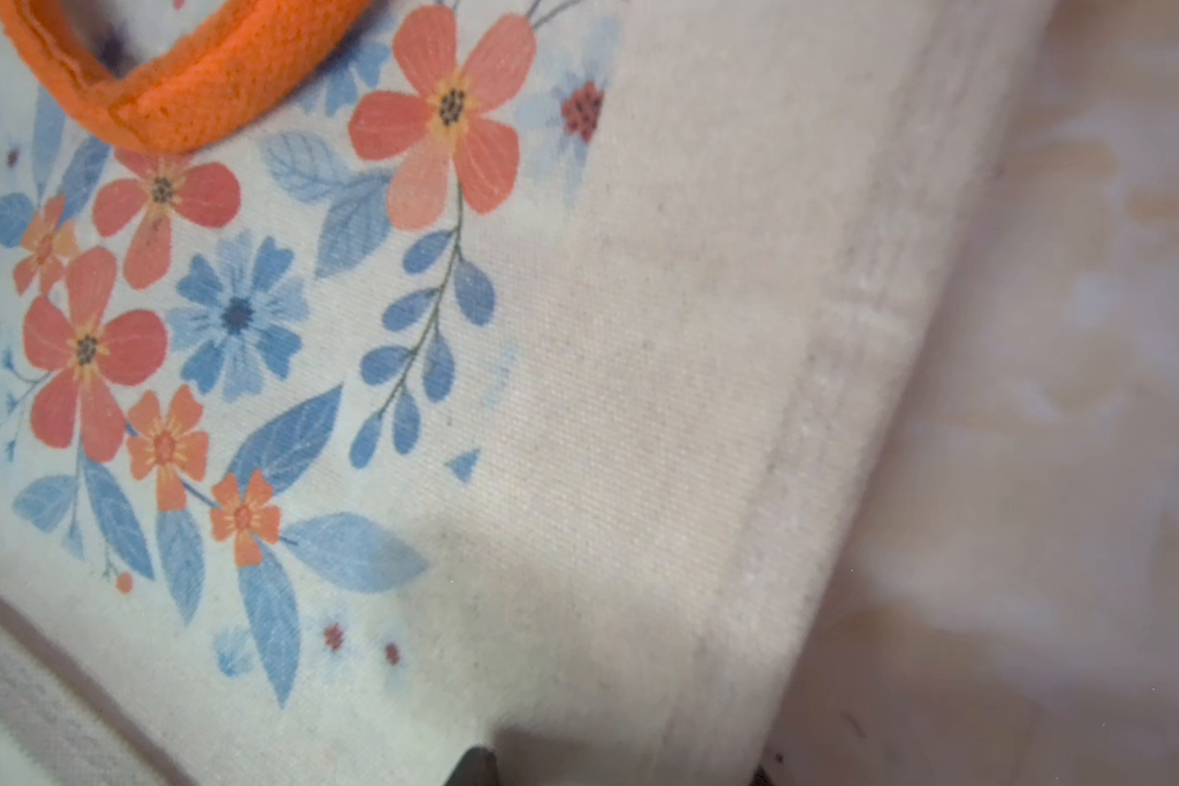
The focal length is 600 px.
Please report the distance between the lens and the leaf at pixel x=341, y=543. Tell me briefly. Roughly 0.11m.
